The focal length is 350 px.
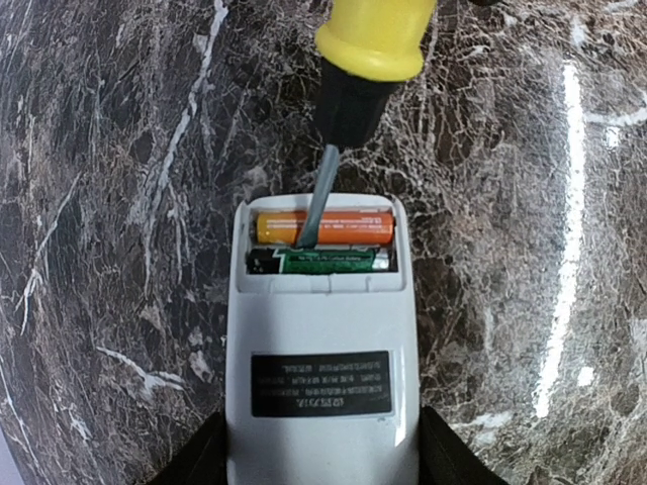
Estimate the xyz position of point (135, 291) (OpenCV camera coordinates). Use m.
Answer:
(-0.094, 0.025, 0.164)

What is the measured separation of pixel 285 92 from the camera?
5.17 inches

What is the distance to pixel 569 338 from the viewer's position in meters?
0.107

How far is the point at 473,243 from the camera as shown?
116 millimetres

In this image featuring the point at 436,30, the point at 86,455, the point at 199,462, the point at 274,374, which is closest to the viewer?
the point at 199,462

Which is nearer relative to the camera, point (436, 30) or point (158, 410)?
point (436, 30)

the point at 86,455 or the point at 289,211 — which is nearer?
the point at 289,211

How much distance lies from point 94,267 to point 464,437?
209mm

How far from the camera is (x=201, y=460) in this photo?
6.6cm

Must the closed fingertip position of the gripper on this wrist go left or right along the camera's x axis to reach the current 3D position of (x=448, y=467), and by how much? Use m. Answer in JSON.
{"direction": "right", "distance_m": 0.027}

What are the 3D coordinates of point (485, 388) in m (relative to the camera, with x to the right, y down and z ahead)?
(0.068, 0.057, 0.118)

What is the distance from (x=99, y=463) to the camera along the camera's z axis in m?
0.201

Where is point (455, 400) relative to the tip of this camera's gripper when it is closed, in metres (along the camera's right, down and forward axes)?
(0.054, 0.009, 0.030)

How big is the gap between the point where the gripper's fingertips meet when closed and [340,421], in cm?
1.5

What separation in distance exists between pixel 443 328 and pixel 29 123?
300mm

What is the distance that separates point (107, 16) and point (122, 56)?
4.4cm

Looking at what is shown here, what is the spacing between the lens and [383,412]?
0.267ft

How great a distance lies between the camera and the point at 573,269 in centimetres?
10.5

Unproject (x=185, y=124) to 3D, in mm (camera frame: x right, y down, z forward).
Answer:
(-60, -55, 146)

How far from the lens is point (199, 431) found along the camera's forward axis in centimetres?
7.7

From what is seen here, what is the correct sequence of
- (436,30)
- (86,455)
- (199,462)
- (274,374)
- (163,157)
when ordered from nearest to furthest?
(199,462)
(274,374)
(436,30)
(163,157)
(86,455)

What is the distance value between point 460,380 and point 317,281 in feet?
0.246

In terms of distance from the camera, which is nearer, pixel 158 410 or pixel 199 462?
pixel 199 462

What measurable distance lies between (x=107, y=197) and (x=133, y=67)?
0.240ft

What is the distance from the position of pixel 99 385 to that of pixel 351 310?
0.629 ft

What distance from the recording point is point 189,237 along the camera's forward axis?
0.492 feet

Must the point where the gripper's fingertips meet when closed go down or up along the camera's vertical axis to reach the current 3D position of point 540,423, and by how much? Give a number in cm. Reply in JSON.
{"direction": "down", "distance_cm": 2.2}
